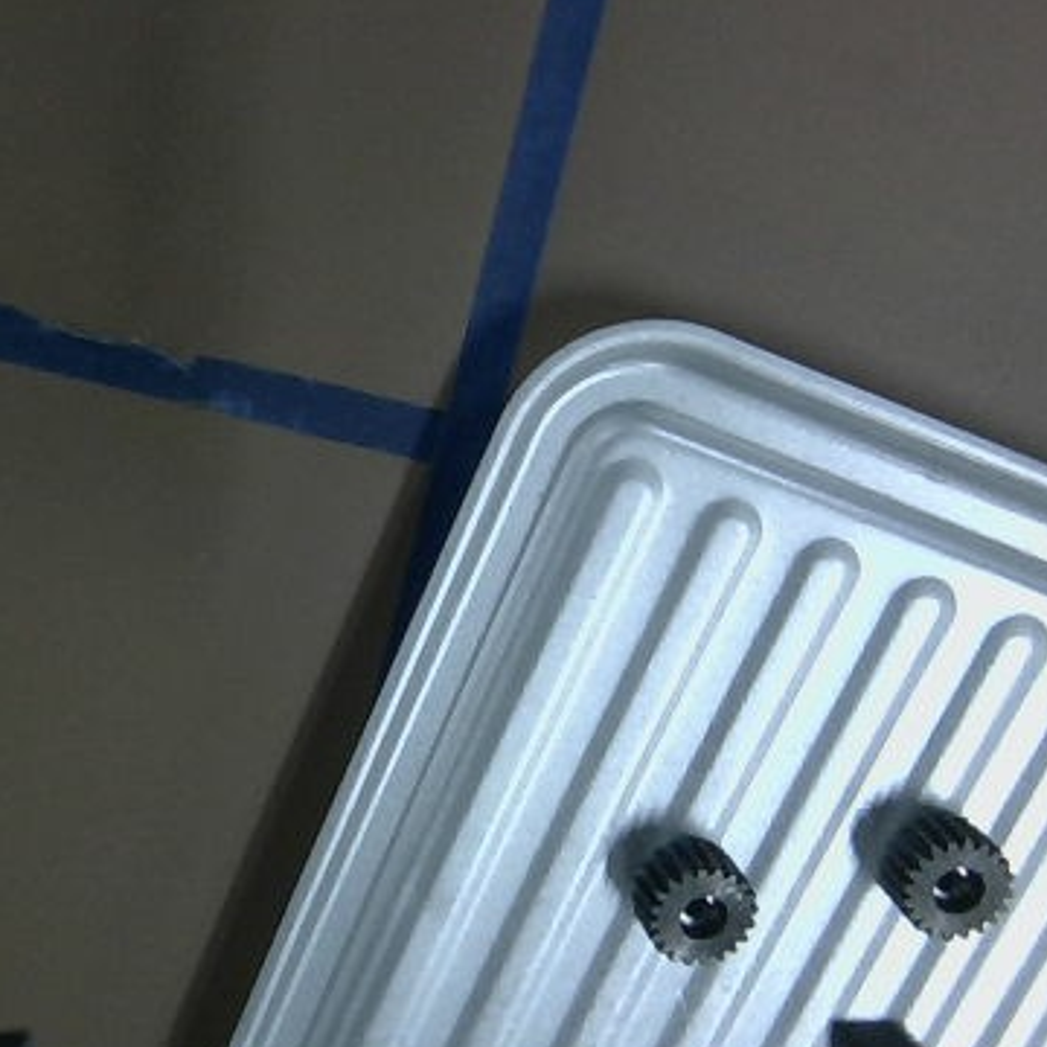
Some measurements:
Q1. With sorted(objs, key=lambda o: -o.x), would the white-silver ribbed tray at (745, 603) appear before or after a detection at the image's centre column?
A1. Before

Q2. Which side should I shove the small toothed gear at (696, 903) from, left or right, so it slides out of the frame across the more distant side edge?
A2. Right

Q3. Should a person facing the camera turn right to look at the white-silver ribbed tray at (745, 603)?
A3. No

